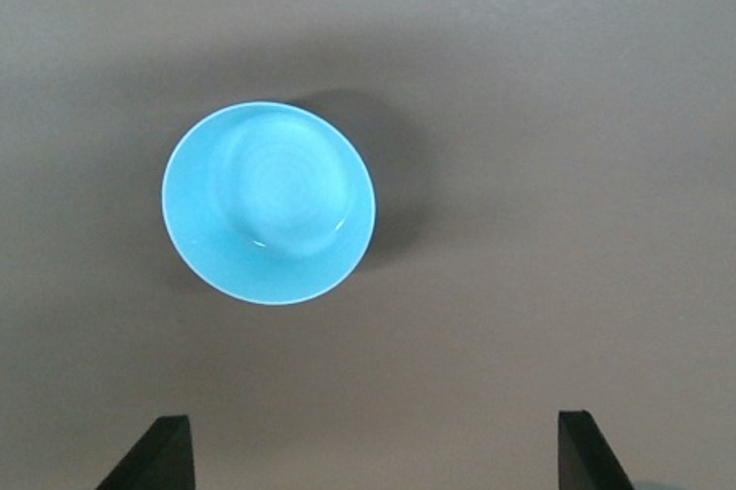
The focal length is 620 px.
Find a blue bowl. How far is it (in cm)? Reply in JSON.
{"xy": [269, 188], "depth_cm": 39.2}
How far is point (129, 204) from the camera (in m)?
0.399
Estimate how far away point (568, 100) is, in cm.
37.9
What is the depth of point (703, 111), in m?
0.381
